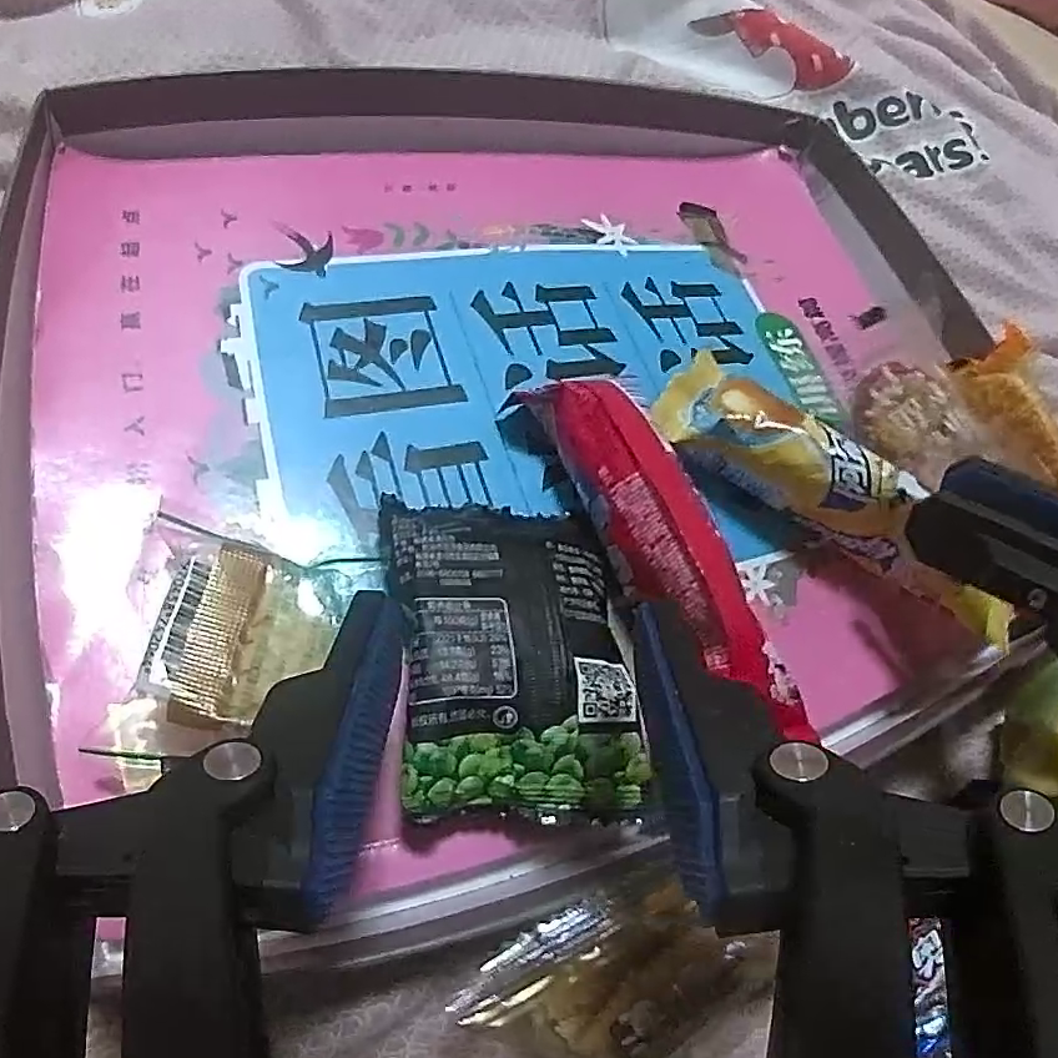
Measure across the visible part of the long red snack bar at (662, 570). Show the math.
Real span ≈ 2.3 cm
Edge pixels: (631, 589), (720, 537)
Span in the image = √((720 − 631)² + (589 − 537)²) = 103 px
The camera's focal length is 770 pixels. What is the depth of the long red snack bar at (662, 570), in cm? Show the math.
Depth = focal length × real span ÷ span in the image = 770 × 2.3 ÷ 103 = 17.2 cm
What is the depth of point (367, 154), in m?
0.243
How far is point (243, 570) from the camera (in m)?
0.134
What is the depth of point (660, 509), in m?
0.164
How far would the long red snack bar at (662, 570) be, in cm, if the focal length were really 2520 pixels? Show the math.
Depth = focal length × real span ÷ span in the image = 2520 × 2.3 ÷ 103 = 56.3 cm
